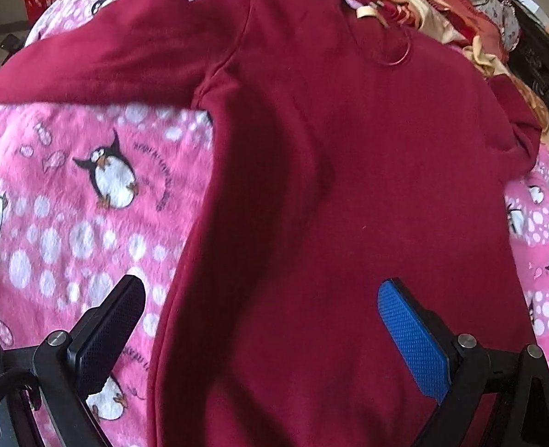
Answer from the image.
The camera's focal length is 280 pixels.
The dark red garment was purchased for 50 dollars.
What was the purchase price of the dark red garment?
The dark red garment was purchased for 50 dollars.
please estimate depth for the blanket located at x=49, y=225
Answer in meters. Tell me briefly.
The z-distance from the camera to the blanket located at x=49, y=225 is 0.144 metres.
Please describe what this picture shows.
A dark red long-sleeved garment is spread out on pink patterned fabric, with the two fingers of a gripper visible at the lower edges of the picture.
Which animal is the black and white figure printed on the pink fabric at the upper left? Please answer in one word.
Penguin
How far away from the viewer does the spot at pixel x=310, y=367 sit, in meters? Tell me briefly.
Along the camera's viewing axis, the spot at pixel x=310, y=367 is 0.166 metres out.
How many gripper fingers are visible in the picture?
Two gripper fingers
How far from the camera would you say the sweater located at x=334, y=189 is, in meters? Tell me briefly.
The sweater located at x=334, y=189 sits 0.217 metres from the camera.
